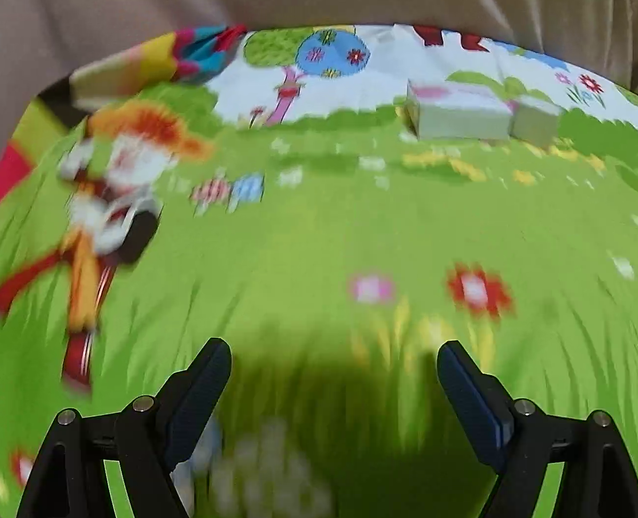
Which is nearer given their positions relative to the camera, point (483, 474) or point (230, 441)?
point (483, 474)

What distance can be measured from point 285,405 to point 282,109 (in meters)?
0.301

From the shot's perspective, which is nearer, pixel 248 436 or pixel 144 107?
pixel 248 436

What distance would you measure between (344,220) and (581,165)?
0.243m

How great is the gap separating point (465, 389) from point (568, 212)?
17.9 centimetres

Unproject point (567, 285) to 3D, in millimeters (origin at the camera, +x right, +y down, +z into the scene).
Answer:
(146, 16, 135)

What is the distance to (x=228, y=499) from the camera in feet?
0.322

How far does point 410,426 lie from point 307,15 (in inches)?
18.42

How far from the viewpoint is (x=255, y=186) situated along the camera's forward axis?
225mm

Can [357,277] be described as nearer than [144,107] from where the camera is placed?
Yes

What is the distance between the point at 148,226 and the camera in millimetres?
206

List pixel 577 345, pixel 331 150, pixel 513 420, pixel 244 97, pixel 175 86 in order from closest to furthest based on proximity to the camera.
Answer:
pixel 513 420 < pixel 577 345 < pixel 331 150 < pixel 175 86 < pixel 244 97

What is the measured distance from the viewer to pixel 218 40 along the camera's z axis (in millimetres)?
330

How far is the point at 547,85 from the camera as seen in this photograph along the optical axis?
0.886 ft

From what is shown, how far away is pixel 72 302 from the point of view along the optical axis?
15.3 cm

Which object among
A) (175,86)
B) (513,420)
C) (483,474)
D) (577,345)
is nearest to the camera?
(513,420)

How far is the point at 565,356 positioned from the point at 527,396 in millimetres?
32

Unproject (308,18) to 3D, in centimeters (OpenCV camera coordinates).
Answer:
(-1.9, -33.8, 33.0)

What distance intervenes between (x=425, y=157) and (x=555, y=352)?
0.562 feet

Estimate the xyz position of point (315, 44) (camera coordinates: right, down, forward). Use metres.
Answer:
(-0.008, -0.300, 0.348)

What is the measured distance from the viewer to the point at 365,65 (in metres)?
0.344

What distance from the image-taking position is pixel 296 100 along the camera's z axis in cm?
32.3

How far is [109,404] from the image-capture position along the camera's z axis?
12.8 centimetres
